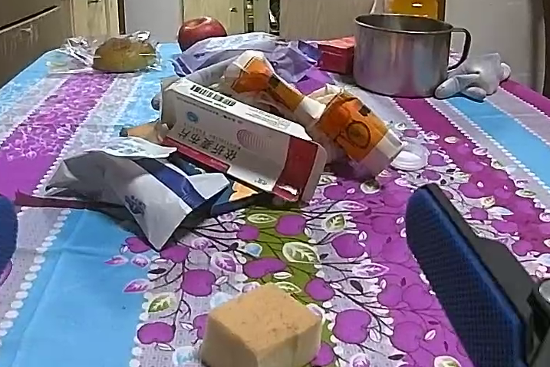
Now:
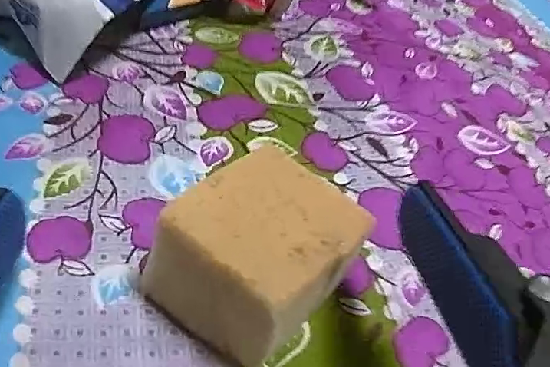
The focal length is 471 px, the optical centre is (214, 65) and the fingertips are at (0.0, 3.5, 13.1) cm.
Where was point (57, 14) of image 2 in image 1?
[156, 209]
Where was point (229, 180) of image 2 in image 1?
[245, 300]
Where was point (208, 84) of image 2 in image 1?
[251, 251]
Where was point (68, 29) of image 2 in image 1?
[163, 218]
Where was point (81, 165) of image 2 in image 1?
[170, 296]
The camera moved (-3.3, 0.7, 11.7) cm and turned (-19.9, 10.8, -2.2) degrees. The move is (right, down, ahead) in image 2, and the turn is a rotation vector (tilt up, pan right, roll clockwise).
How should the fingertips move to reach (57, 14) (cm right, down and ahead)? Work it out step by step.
Match in image 1: (156, 209)
Lens distortion: too large to triangulate
Depth by eye ≈ 18.2 cm
Right of the camera ≈ -6.3 cm
Down from the camera ≈ -2.0 cm
Offset = (right, down, depth) - fingertips = (-6.3, -2.0, 18.2) - (0.0, 3.5, 13.1) = (-6.3, -5.5, 5.1) cm
Between the fingers? no
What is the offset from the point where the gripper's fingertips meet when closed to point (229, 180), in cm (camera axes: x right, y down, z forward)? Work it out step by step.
Match in image 1: (245, 300)
Lens distortion: too large to triangulate
Depth by eye ≈ 11.4 cm
Right of the camera = (x - centre x) · depth / focal length = (229 - 214) · 11.4 / 471 = 0.4 cm
Down from the camera = (y - centre y) · depth / focal length = (180 - 65) · 11.4 / 471 = 2.8 cm
Offset = (right, down, depth) - fingertips = (0.4, 2.8, 11.4) - (0.0, 3.5, 13.1) = (0.4, -0.7, -1.7) cm
Between the fingers? maybe
